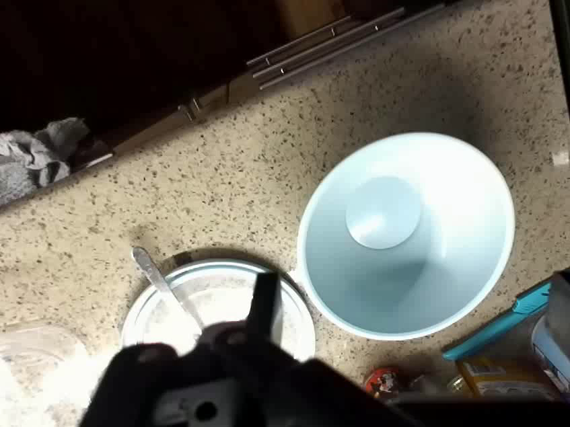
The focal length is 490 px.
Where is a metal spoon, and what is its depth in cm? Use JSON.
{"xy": [142, 257], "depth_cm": 44.0}
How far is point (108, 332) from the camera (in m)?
0.478
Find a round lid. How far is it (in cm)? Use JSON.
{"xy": [210, 283], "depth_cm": 47.5}
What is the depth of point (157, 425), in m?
0.092
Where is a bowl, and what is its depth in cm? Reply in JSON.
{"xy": [408, 224], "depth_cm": 48.4}
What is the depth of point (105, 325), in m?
0.475
